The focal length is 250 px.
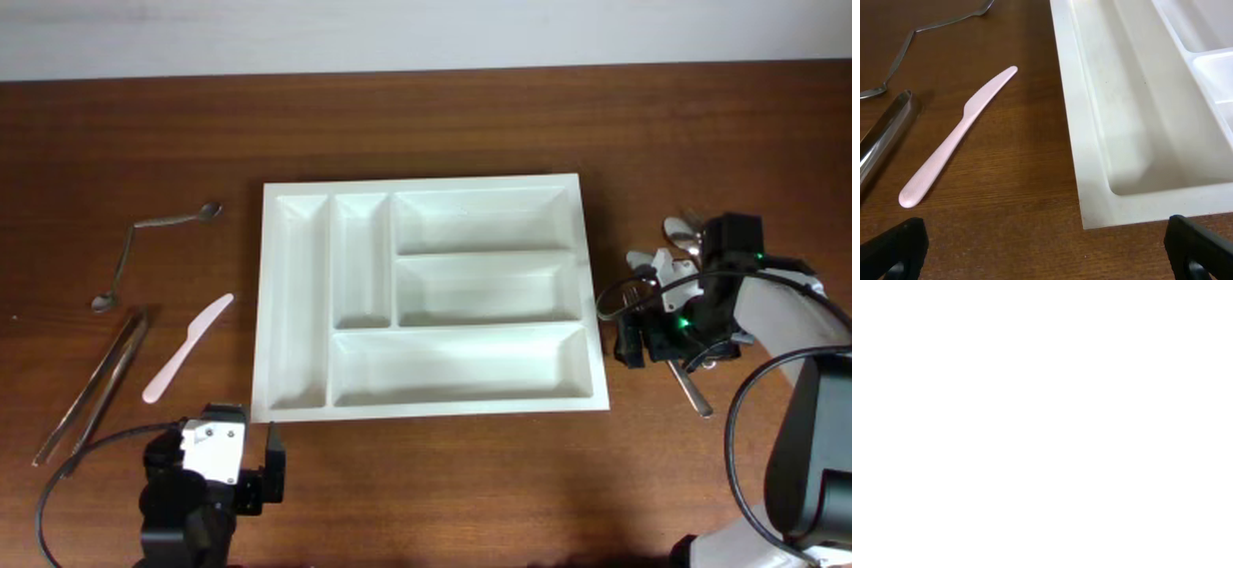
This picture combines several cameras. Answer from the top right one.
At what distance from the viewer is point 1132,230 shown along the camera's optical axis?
6.95 inches

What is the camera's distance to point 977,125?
249 mm

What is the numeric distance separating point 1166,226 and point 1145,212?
4.7cm

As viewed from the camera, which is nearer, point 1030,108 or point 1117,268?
point 1117,268

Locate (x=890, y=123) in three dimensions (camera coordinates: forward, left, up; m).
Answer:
(0.244, 0.152, 0.015)

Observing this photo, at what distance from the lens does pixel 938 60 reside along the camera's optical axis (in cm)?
31.3

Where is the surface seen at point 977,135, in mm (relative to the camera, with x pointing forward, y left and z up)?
(242, 66, 4)

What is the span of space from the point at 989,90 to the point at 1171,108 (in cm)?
17.6

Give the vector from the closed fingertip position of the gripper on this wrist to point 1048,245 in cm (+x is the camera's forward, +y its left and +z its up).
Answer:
(8.6, -0.2, -4.2)

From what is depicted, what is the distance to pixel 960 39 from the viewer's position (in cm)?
32.8

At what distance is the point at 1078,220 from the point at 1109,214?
46mm

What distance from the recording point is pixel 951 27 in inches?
13.68

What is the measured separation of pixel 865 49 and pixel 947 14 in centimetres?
12.5

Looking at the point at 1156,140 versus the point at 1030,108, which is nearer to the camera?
the point at 1156,140

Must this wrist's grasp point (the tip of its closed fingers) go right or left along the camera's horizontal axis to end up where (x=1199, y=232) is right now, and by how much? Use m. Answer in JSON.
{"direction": "right", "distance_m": 0.047}

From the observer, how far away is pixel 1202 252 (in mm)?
74

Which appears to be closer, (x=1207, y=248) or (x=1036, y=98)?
(x=1207, y=248)

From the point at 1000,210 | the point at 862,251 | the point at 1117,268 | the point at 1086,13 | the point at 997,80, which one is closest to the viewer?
the point at 862,251

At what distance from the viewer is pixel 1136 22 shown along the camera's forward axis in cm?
26.4

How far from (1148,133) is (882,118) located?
0.251 meters

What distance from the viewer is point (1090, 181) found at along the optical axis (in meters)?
0.156

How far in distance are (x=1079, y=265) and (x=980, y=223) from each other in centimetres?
8.2

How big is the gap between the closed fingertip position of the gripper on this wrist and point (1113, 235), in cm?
10.0

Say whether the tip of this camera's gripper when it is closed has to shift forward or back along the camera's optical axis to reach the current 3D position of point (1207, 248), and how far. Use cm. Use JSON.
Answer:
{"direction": "back", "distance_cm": 2.4}

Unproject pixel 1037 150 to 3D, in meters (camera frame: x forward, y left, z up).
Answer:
(0.223, 0.008, -0.009)

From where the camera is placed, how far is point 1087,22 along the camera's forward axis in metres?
0.301

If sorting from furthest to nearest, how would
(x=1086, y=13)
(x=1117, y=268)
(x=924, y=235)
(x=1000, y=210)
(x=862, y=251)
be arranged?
(x=1086, y=13)
(x=1000, y=210)
(x=1117, y=268)
(x=924, y=235)
(x=862, y=251)
